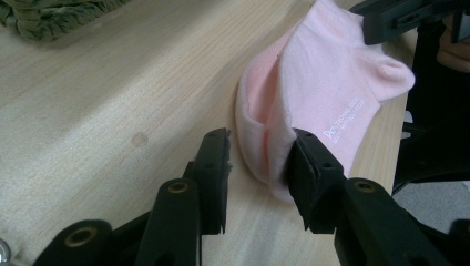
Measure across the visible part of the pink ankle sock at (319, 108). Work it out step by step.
True span ≈ 8.4 cm
Opposite edges: (265, 50), (357, 149)
Span in pixels = √((357 - 265)² + (149 - 50)²) = 135 px
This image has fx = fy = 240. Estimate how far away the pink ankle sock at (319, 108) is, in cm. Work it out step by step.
Distance = focal length × true span / span in pixels = 240 × 8.4 / 135 = 14.9 cm
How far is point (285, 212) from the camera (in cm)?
12.0
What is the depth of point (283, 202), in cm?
12.1
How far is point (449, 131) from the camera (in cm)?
30.9
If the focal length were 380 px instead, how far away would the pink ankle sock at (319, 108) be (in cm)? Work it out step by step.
Distance = focal length × true span / span in pixels = 380 × 8.4 / 135 = 23.6 cm
